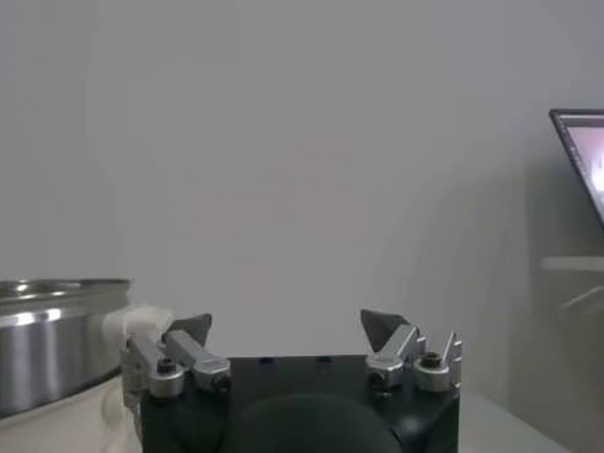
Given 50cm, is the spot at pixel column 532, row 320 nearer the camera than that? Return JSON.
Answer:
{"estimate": false}
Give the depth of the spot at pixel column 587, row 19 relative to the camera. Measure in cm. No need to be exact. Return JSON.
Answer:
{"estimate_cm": 78}
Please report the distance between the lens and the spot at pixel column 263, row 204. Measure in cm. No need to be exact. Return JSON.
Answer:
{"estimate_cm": 71}
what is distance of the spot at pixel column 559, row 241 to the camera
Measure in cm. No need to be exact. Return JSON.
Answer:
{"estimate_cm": 75}
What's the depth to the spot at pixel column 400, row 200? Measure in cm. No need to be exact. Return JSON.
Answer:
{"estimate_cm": 74}
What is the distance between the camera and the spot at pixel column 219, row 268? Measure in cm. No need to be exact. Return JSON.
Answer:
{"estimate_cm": 70}
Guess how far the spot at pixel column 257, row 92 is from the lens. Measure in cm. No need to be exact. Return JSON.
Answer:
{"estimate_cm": 72}
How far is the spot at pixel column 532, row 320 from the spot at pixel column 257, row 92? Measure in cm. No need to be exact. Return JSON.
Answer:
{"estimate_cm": 63}
